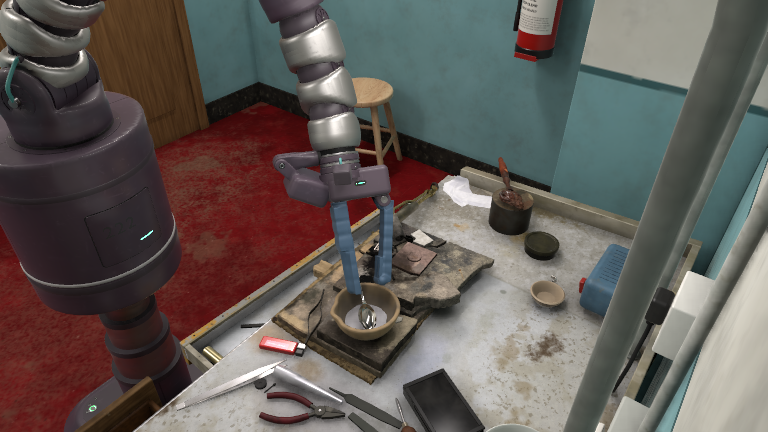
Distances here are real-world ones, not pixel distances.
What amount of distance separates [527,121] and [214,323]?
1.76 m

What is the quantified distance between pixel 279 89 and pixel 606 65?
2.54 m

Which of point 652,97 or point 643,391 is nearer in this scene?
point 652,97

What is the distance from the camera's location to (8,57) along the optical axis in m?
0.82

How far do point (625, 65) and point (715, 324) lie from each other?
2.361ft

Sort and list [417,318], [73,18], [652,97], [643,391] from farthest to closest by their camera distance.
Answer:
[643,391] > [652,97] > [417,318] > [73,18]

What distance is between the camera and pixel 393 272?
3.315 feet

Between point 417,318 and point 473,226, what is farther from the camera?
point 473,226

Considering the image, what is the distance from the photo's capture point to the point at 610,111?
3.765ft

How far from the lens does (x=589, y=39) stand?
3.618 feet

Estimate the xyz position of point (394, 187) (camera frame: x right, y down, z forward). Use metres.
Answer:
(0.053, -0.143, 2.730)

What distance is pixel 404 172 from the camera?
2.84m

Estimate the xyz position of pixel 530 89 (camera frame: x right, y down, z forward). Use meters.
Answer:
(0.633, -0.546, 2.347)

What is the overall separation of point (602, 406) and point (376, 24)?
8.471ft

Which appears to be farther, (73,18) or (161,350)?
(161,350)

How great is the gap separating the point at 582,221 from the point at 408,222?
1.252 ft

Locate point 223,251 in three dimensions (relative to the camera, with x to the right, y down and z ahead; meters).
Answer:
(-0.687, 0.152, 2.325)

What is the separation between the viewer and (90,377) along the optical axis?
180.7 centimetres

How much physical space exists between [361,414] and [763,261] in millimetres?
584

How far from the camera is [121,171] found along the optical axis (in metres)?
0.94

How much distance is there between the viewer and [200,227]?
8.058ft

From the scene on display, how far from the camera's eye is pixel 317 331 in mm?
890

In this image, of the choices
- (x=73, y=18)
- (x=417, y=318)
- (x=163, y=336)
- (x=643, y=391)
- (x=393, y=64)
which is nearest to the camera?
(x=73, y=18)
